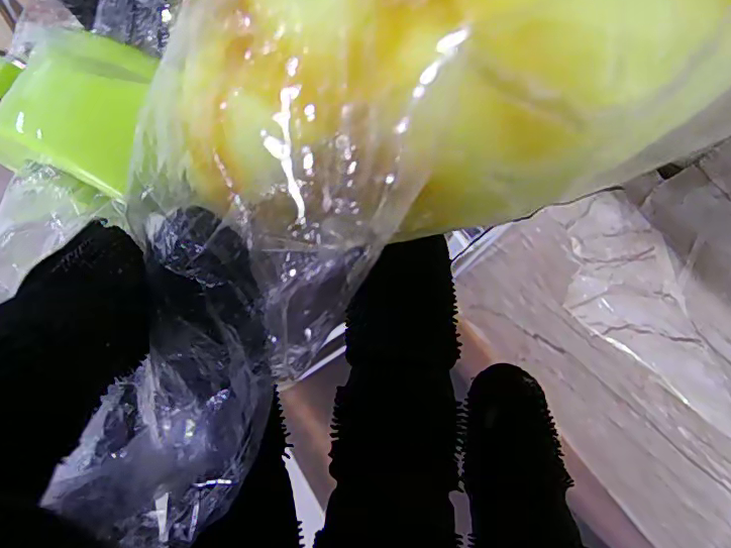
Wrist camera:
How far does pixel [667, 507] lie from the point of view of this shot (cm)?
Somewhere near 39.0 cm.
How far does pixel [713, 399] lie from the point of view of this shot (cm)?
Somewhere near 24.4 cm.
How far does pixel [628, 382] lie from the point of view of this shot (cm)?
Somewhere near 31.9 cm.
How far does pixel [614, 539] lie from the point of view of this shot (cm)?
Somewhere near 48.5 cm.
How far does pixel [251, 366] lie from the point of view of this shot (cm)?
Somewhere near 9.9 cm.
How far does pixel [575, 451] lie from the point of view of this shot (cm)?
Somewhere near 50.3 cm.
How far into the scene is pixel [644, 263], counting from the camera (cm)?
Roughly 22.8 cm.
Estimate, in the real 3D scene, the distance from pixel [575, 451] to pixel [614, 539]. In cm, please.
Roughly 7.3 cm in a straight line.
